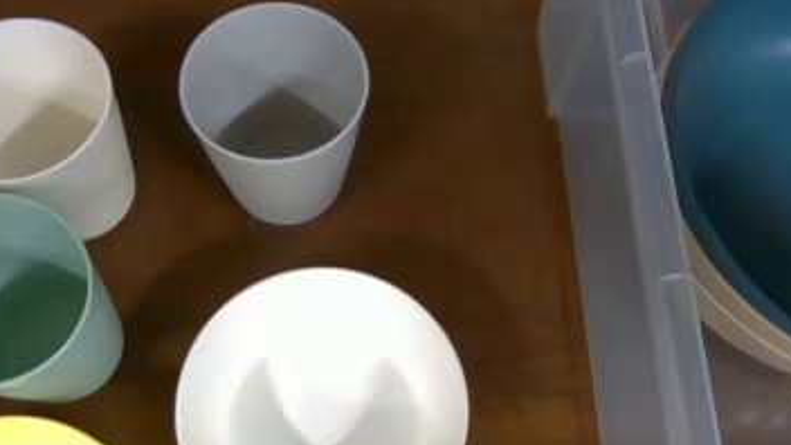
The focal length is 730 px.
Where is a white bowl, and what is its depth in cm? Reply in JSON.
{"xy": [320, 410], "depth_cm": 34.4}
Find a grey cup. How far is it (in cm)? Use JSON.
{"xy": [273, 106], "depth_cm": 36.5}
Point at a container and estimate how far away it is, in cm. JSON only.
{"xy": [643, 378], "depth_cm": 25.5}
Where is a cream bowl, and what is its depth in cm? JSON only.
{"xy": [735, 333], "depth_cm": 32.6}
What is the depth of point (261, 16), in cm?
31.1
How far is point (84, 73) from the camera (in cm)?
31.5
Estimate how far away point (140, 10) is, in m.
0.405
